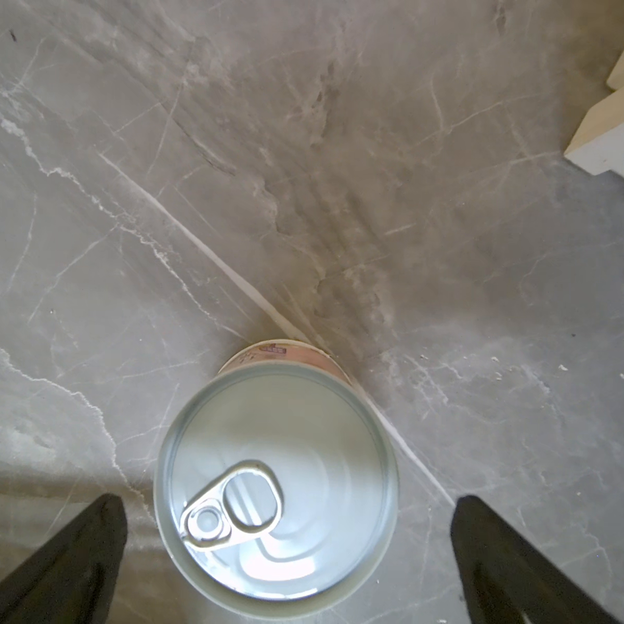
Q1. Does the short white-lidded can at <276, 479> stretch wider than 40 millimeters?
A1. yep

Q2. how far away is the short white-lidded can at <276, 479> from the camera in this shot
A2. 111 millimeters

